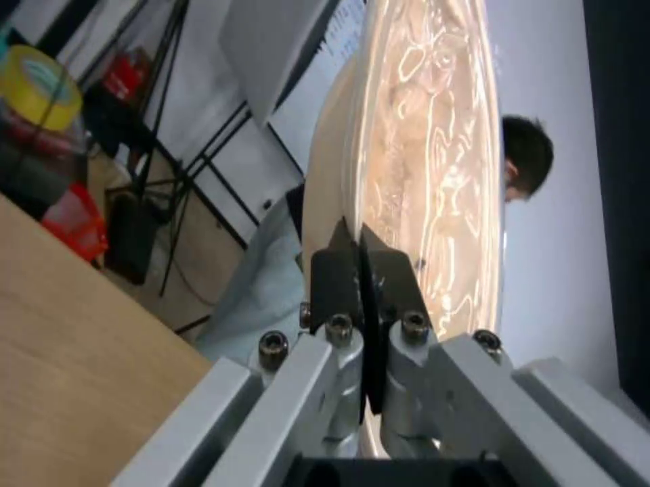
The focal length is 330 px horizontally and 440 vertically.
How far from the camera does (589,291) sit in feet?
10.949

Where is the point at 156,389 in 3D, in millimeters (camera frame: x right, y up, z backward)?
(-267, -174, -522)

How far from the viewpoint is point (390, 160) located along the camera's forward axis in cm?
17.9

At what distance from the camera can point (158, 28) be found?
2.237m

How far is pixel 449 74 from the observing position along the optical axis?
184 mm

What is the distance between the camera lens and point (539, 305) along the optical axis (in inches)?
134.33

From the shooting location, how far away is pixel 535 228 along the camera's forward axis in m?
3.181

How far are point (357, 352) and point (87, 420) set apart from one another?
1.522 ft

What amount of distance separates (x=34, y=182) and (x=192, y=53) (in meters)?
2.038

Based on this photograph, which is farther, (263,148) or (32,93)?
(263,148)

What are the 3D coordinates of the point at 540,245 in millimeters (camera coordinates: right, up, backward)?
(2105, -1, -3156)

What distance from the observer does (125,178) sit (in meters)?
1.800

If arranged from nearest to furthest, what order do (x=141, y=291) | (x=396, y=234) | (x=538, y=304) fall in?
(x=396, y=234) → (x=141, y=291) → (x=538, y=304)

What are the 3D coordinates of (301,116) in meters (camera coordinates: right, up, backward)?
(-0.173, 0.764, -2.587)

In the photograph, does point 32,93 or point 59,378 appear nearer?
point 59,378

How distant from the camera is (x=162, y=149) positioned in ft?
8.495

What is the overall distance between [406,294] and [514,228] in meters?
3.540

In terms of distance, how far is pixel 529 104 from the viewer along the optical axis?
2.758 m

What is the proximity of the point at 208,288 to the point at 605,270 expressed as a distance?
3806mm

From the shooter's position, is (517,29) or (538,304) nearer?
(517,29)

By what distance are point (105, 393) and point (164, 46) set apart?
7.108 feet

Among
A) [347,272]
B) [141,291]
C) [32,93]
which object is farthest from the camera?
[141,291]

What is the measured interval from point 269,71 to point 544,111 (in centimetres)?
252.9
